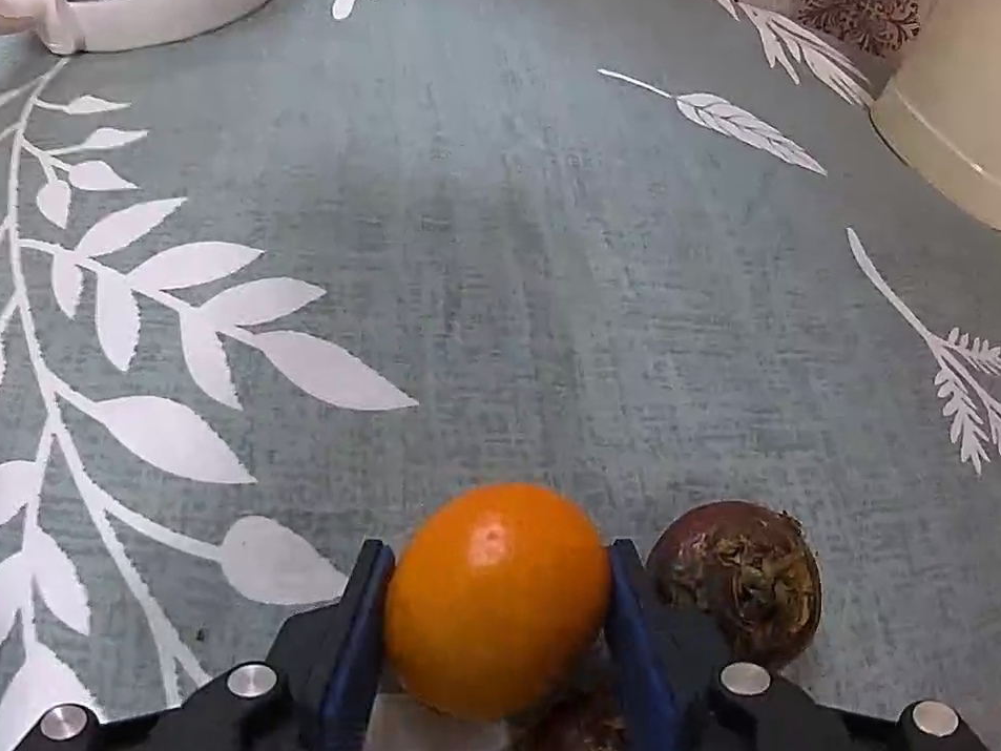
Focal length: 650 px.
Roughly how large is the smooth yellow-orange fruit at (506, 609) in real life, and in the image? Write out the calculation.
Actual span ≈ 3.4 cm
Edges: (412, 540), (574, 659)
Span in pixels = √((574 - 412)² + (659 - 540)²) = 201 px
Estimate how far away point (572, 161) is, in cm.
22.4
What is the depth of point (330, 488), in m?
0.14
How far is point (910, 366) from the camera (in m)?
0.20
